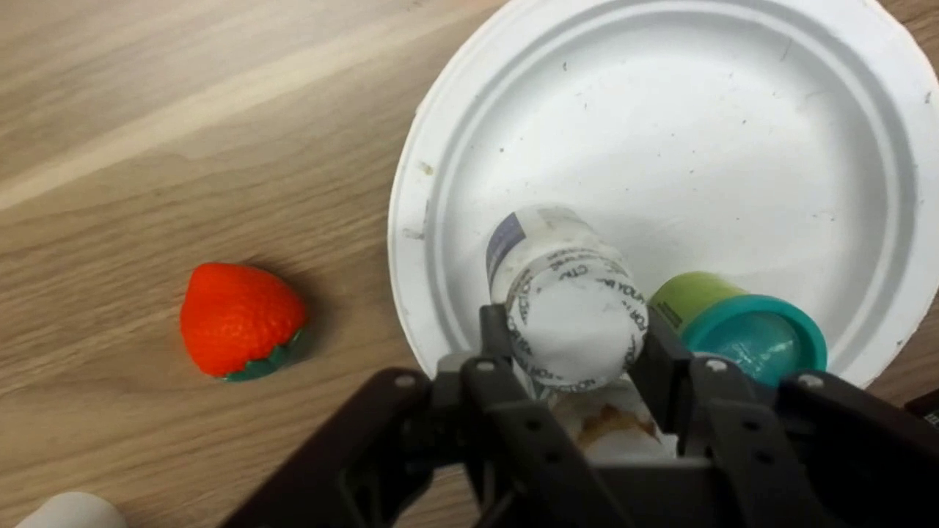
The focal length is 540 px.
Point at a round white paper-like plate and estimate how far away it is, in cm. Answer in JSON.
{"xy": [722, 122], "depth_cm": 21.4}
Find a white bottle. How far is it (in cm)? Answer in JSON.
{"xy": [562, 284], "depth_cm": 14.2}
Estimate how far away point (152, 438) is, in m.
0.26
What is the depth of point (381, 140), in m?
0.22
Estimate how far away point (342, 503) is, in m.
0.09
